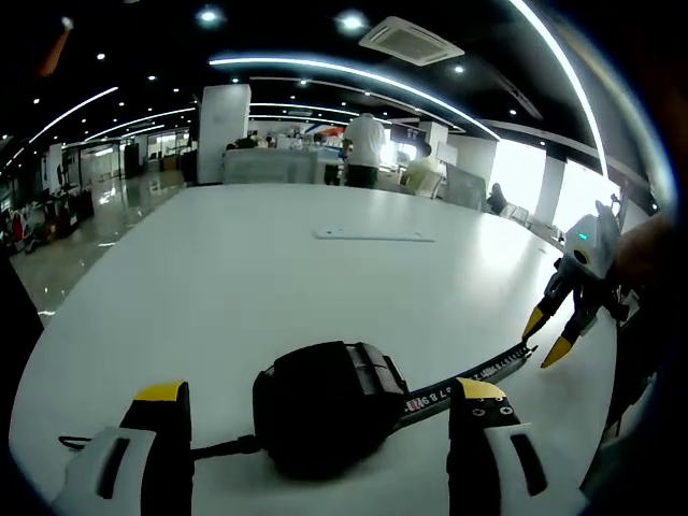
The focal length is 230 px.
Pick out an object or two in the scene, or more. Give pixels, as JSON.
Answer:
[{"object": "case", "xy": [321, 409]}]

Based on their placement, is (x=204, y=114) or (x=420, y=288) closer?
(x=420, y=288)

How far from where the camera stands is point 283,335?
0.690ft

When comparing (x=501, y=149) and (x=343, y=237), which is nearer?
(x=343, y=237)

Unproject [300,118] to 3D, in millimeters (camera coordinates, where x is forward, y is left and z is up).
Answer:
(4912, 827, 3948)

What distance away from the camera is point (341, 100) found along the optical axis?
190.51 inches

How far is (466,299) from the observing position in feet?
0.954

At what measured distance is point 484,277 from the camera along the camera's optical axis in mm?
354

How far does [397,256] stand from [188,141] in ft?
19.236

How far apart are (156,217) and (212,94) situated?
16.363ft

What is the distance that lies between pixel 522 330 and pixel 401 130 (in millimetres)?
5866

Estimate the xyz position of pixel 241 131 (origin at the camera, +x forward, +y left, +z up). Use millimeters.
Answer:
(3756, 1864, 2851)

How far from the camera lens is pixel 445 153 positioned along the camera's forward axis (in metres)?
4.717

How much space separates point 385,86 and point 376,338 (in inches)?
210.78

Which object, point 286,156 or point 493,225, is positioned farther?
point 286,156

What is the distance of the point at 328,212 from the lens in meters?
0.548

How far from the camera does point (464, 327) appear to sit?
0.785ft

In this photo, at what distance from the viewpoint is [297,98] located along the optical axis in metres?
4.663
